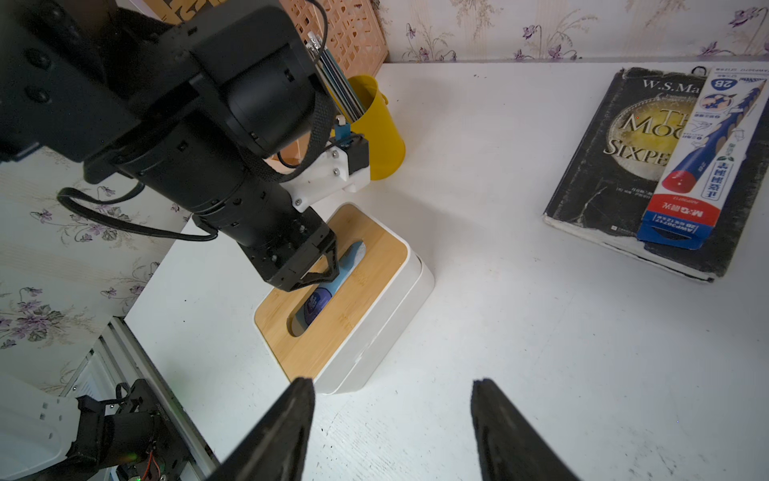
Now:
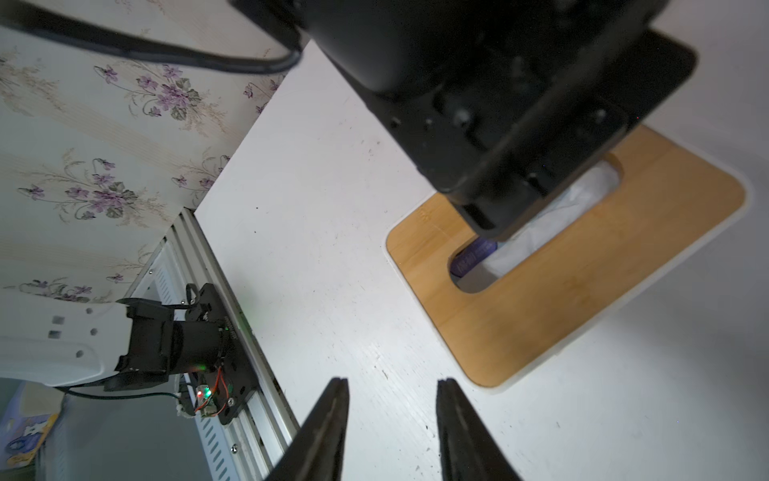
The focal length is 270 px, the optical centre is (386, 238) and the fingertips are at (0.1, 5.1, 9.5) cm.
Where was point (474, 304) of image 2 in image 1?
[298, 343]
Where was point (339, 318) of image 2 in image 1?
[256, 370]
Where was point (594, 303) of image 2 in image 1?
[350, 326]
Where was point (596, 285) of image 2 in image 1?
[351, 315]
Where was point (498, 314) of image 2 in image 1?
[308, 345]
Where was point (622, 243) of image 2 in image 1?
[363, 288]
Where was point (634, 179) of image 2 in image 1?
[370, 252]
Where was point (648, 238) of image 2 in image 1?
[373, 282]
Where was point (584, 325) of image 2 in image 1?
[346, 338]
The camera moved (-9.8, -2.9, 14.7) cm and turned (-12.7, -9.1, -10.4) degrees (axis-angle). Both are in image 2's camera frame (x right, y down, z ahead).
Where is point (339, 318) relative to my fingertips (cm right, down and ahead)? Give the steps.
Same point in image 1: (256, 370)
Lens distortion: small
Without the rotation = (256, 370) rotated by (12.7, 9.1, 10.4) degrees = (298, 279)
Parallax in x = 298 - 339 = -41 px
Pixels from centre = 298 - 386 = -88 px
Depth = (focal length * move right - pixels from centre * move ahead) / parallax = (270 * (-9.8) - (-88) * 14.7) / (-41) = (-2646 - (-1293.6)) / (-41) = -1352.4 / (-41) = 33.0 cm
Right of the camera: about -5.8 cm
Down from the camera: about 9.0 cm
From the fingertips = (right, down, depth) - fingertips = (-5.8, 9.0, 33.0) - (0.1, 5.1, 9.5) = (-5.9, 3.9, 23.5) cm
Would the fingertips close on that exact spot? no
